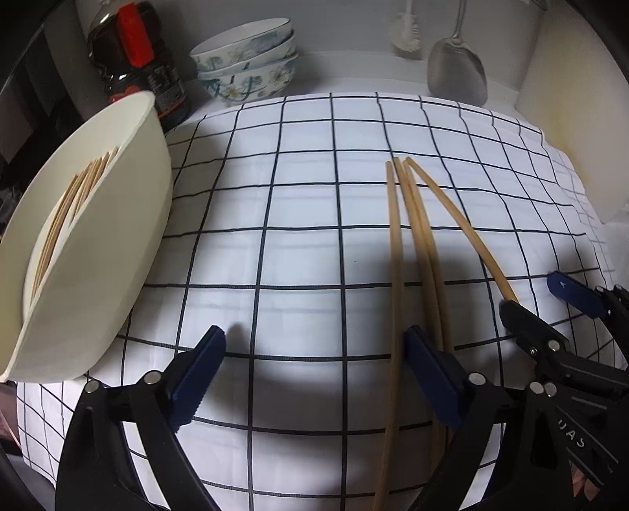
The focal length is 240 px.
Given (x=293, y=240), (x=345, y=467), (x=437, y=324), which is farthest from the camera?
(x=293, y=240)

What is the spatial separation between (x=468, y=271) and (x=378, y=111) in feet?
0.548

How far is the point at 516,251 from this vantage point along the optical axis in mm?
133

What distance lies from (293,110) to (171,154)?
0.131 m

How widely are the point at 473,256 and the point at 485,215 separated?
0.145 feet

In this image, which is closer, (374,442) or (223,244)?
(374,442)

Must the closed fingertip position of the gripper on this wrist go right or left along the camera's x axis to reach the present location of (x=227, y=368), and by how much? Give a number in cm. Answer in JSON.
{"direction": "left", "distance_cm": 4.6}

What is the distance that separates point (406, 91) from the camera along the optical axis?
25.2 cm

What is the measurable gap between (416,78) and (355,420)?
1.346 ft

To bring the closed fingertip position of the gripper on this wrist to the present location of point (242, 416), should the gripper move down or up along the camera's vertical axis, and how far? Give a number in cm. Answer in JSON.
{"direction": "down", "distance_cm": 4.3}

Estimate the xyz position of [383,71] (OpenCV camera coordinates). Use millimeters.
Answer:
(100, -279, 260)

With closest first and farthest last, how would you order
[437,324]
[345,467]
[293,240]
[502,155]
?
[345,467], [437,324], [293,240], [502,155]

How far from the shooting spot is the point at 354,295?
0.128m

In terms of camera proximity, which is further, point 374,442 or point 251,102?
point 251,102

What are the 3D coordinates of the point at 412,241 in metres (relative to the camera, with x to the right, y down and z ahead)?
(0.060, -0.013, 0.140)

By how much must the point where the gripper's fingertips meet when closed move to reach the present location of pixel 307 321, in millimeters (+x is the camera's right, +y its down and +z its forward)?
(-3, -4, -7)

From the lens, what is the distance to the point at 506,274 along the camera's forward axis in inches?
4.97

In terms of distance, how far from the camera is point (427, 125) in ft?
0.616

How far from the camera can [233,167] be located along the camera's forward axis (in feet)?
0.593

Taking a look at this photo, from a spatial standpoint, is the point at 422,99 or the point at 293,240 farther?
the point at 422,99

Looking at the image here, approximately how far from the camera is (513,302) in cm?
10.4

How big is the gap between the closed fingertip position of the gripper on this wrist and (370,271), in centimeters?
4.4

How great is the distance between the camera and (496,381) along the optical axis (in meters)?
0.098

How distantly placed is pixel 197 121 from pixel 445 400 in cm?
30.6

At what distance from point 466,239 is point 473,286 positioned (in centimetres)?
3.4

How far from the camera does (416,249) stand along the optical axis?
0.137m

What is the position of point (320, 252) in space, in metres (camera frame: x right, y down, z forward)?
(0.004, -0.006, 0.141)
